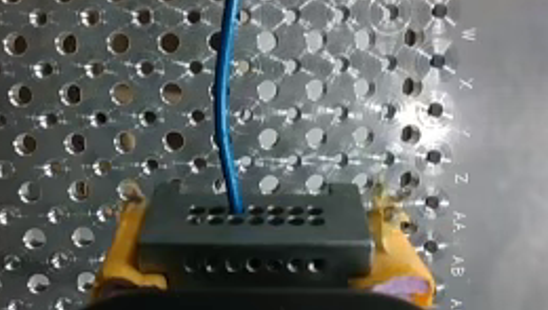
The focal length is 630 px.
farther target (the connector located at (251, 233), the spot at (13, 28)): The spot at (13, 28)
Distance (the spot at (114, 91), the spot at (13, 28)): 0.046 metres
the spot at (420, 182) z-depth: 0.276 metres
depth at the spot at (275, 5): 0.259 metres
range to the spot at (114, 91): 0.258 metres
